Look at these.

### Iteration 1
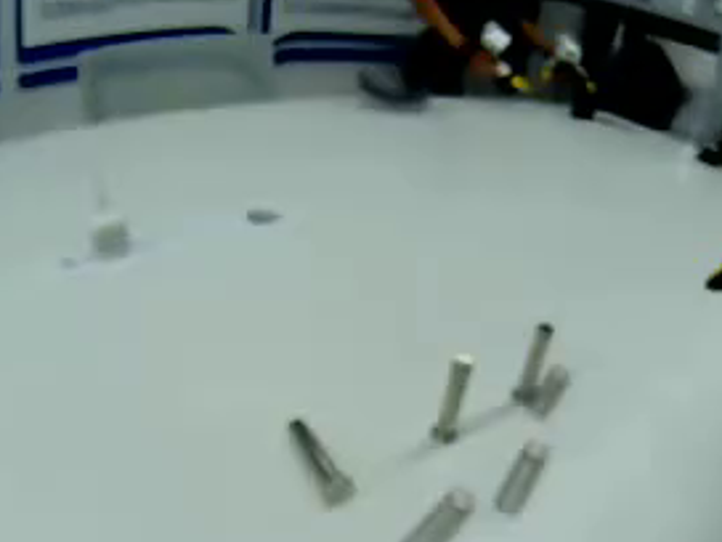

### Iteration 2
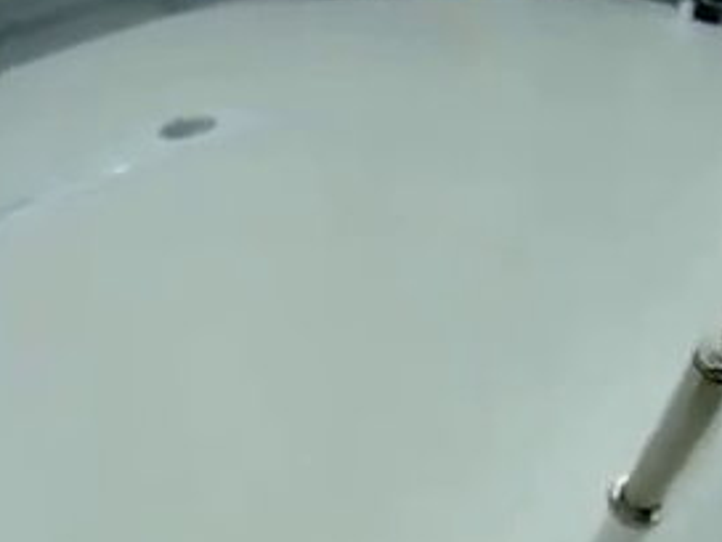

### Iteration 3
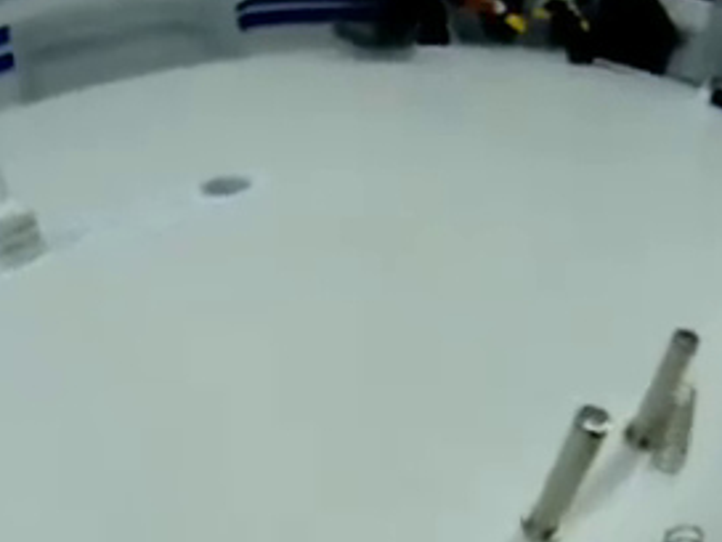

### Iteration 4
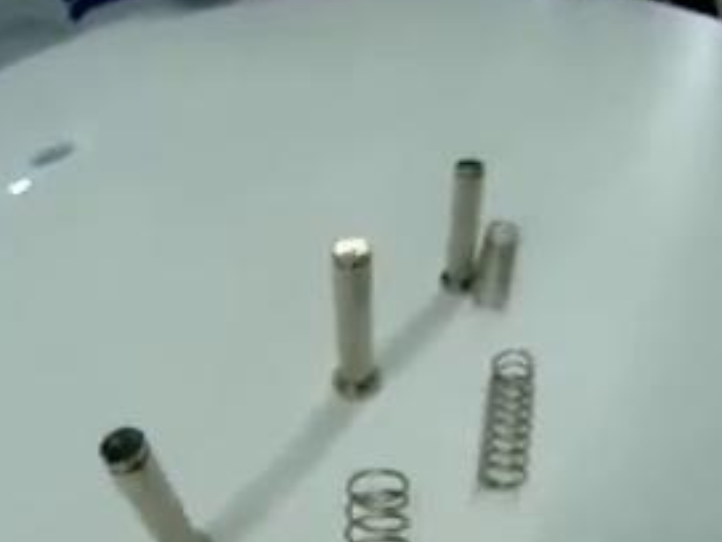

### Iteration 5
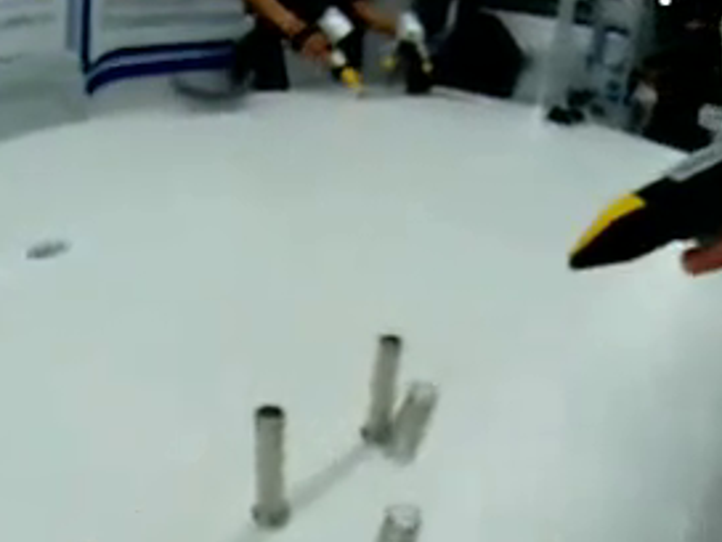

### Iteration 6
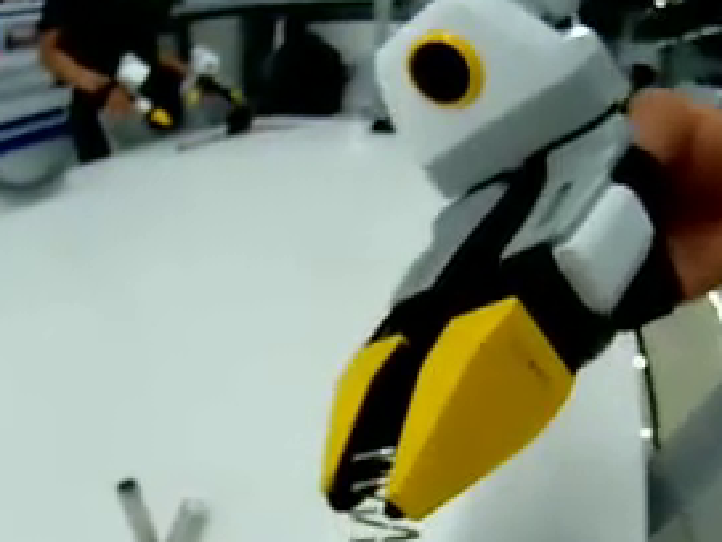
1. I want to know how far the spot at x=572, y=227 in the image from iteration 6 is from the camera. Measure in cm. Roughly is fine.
13 cm
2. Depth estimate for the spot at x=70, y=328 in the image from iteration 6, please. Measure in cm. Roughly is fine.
49 cm
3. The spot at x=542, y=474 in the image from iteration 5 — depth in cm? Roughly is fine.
26 cm
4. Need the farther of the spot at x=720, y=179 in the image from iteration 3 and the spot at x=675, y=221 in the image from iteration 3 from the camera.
the spot at x=720, y=179 in the image from iteration 3
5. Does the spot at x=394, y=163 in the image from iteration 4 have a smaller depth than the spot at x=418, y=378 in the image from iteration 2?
no
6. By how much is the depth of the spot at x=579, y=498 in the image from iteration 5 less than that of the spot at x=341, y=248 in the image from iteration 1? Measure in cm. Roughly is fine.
30 cm
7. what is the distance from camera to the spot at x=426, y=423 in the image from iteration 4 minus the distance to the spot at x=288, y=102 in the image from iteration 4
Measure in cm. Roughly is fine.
-27 cm
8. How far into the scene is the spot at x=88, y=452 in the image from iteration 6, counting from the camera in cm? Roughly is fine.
33 cm
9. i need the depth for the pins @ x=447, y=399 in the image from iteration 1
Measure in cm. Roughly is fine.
31 cm
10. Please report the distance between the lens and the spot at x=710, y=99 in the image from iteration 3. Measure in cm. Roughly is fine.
120 cm
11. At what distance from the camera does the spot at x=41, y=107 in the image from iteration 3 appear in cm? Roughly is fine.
74 cm
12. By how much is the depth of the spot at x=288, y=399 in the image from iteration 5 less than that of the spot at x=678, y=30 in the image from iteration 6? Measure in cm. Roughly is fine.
500 cm
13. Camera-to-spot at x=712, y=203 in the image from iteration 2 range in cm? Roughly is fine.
28 cm
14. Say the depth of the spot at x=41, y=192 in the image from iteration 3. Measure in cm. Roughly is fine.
44 cm
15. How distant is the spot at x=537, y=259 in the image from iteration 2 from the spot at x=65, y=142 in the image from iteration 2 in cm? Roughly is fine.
35 cm
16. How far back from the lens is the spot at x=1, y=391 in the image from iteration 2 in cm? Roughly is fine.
17 cm
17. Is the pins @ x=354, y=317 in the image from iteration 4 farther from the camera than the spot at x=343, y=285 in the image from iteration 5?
no
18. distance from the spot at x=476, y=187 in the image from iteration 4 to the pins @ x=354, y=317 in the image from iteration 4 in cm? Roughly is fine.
8 cm
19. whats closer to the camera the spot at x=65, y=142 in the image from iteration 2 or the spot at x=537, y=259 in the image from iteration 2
the spot at x=537, y=259 in the image from iteration 2
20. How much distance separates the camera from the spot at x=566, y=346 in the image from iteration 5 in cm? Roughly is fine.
38 cm
